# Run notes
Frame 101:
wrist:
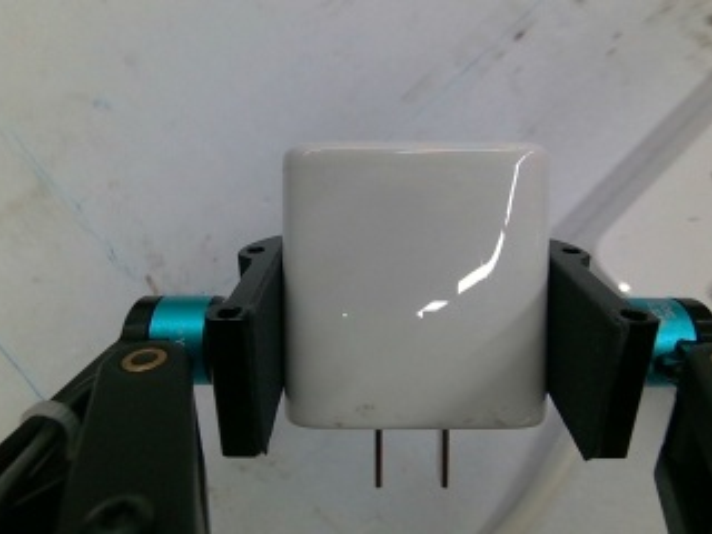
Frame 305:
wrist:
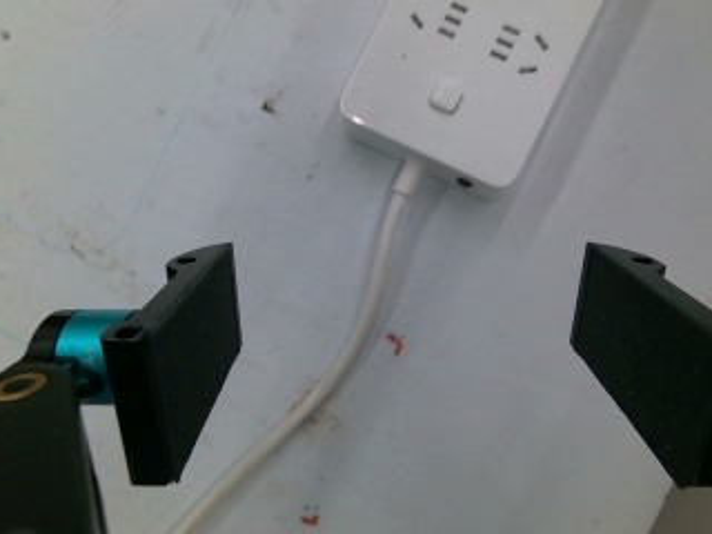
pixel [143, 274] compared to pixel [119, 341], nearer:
Pixel [119, 341].
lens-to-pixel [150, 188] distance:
25.5cm.
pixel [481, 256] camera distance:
23.7cm.
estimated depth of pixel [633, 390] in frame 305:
8.9cm.
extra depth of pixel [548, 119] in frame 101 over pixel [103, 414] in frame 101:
13.5cm.
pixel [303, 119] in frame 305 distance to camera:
24.9cm.
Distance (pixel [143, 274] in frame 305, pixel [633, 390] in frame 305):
23.3cm.
